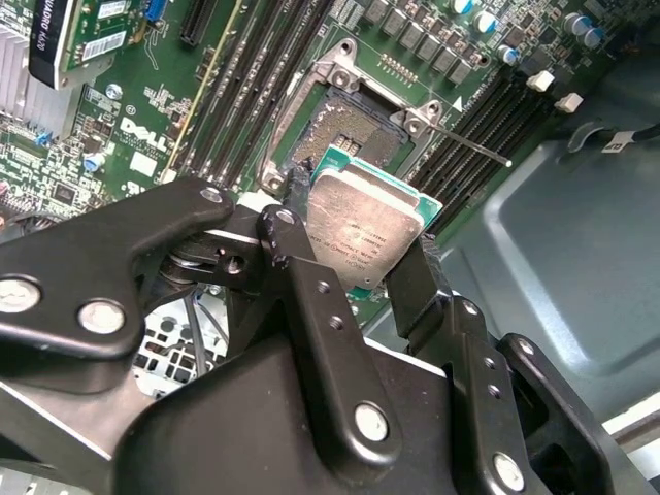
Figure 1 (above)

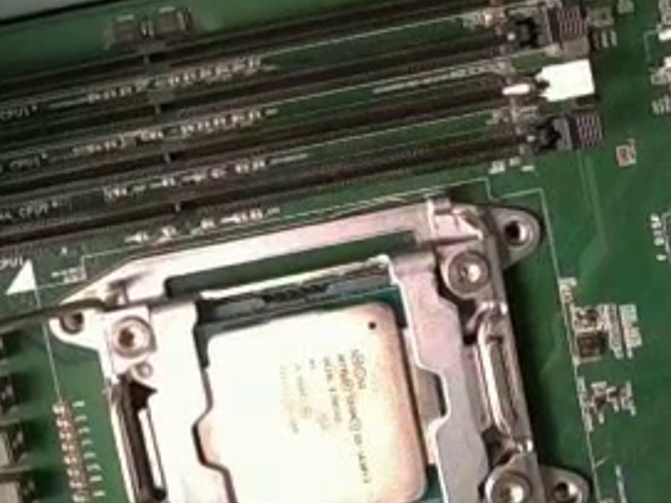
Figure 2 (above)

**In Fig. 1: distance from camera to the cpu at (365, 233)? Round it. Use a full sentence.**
The cpu at (365, 233) lies at roughly 14 centimetres from the camera.

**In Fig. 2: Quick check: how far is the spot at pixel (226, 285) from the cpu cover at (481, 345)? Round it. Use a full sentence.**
In the real scene, the spot at pixel (226, 285) and the cpu cover at (481, 345) are separated by 5 centimetres, point to point.

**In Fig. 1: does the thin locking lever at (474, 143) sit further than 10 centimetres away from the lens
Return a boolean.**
True

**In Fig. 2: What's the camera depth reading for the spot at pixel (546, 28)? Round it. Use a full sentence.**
The depth of the spot at pixel (546, 28) is 18 centimetres.

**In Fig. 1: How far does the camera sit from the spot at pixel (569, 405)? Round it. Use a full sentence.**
Relative to the camera, the spot at pixel (569, 405) sits at a depth of 10 centimetres.

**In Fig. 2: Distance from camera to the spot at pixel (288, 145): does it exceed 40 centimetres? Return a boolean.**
False

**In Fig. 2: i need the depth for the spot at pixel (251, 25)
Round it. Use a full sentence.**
The spot at pixel (251, 25) has a depth from the camera of 20 centimetres.

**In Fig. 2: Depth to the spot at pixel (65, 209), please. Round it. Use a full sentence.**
Looking through the camera, the spot at pixel (65, 209) is about 20 centimetres away.

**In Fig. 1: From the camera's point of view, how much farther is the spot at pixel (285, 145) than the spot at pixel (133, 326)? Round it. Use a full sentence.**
Relative to the spot at pixel (133, 326), the spot at pixel (285, 145) is further back by 17 centimetres.

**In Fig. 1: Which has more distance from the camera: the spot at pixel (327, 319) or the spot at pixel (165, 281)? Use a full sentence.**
Measured from the camera, the farther of the spot at pixel (165, 281) and the spot at pixel (327, 319) is the spot at pixel (165, 281).

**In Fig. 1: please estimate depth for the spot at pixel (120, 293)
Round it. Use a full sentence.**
The spot at pixel (120, 293) appears at a camera distance of 7 centimetres.

